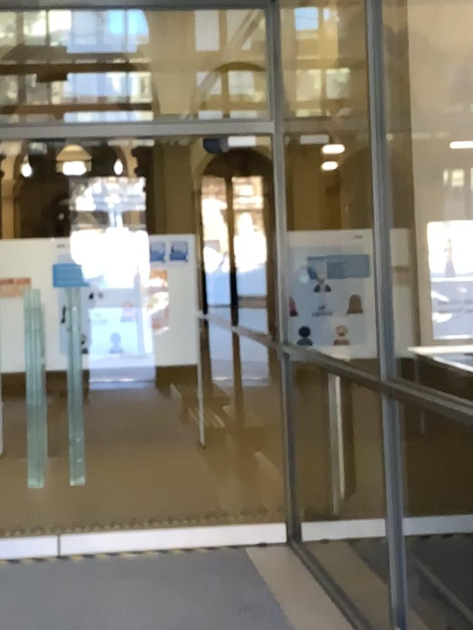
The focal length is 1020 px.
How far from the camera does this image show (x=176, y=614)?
468cm

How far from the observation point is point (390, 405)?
13.3 feet

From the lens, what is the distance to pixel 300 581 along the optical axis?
5.10 meters

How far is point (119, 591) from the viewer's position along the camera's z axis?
4.98 m
